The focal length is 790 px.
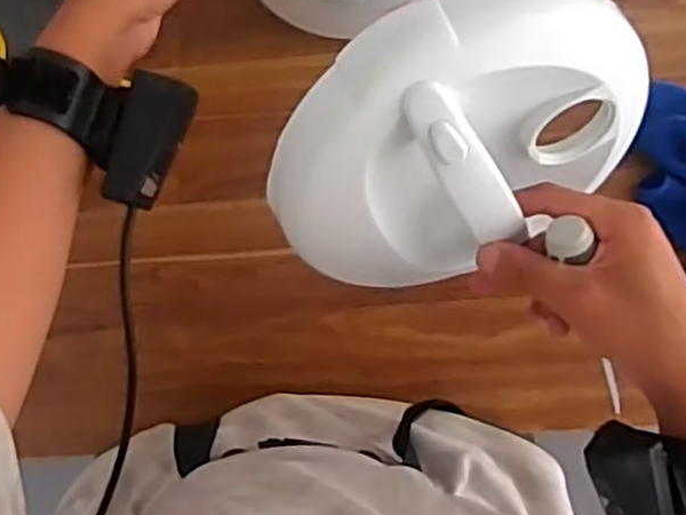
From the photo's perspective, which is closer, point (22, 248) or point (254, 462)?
point (22, 248)

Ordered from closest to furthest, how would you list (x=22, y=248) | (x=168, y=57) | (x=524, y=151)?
(x=22, y=248) → (x=524, y=151) → (x=168, y=57)

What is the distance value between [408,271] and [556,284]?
0.08 metres

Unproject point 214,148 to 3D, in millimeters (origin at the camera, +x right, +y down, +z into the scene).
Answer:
(-115, -96, 692)

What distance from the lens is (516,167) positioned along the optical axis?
43.2cm

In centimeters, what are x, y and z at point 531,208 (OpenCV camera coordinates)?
(9.8, -2.5, 42.4)

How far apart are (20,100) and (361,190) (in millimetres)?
175

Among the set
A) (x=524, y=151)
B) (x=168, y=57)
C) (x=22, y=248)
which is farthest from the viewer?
(x=168, y=57)

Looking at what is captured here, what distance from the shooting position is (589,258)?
41.2 cm

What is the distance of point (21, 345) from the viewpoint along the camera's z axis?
385mm

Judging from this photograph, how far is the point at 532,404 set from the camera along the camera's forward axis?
2.310ft

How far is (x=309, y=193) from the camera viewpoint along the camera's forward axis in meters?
0.40

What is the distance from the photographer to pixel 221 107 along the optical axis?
0.68 m

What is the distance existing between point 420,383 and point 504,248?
32.8cm

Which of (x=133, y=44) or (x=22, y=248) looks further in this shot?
(x=133, y=44)

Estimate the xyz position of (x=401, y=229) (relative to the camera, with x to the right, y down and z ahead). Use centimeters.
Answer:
(3.1, -1.5, 42.9)

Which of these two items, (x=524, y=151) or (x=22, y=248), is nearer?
(x=22, y=248)

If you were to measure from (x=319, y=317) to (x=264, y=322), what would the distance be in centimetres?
5.3

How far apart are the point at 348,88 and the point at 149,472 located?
35.2 centimetres

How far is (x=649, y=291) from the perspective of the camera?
399mm

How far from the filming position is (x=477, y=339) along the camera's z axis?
2.324ft

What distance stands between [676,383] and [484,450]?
29.0cm

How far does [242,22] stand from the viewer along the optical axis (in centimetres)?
73.0
